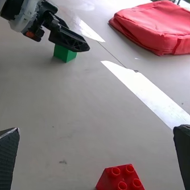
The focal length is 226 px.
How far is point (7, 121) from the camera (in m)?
0.279
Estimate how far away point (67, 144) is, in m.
0.270
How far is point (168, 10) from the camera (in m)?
0.615
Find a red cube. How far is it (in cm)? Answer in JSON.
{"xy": [122, 187], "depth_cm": 20.1}
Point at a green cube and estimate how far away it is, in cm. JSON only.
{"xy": [65, 52], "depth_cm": 39.4}
